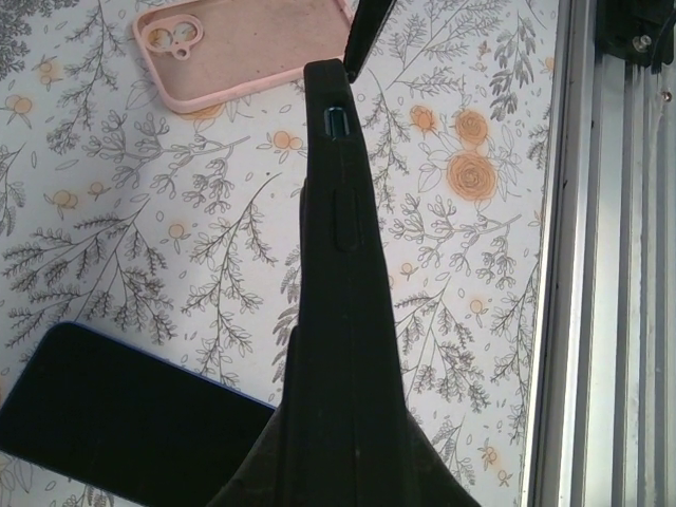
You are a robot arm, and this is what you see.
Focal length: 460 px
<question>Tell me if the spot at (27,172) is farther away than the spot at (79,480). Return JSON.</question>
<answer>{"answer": true}</answer>
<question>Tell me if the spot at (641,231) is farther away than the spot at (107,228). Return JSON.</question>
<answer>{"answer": true}</answer>
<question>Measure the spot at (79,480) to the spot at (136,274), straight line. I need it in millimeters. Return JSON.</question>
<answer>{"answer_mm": 112}</answer>
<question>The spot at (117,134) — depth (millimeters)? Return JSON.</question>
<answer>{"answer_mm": 288}</answer>
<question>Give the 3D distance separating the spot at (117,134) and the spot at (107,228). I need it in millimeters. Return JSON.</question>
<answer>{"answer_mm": 62}</answer>
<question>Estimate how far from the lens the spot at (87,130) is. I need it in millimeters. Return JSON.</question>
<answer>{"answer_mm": 285}</answer>
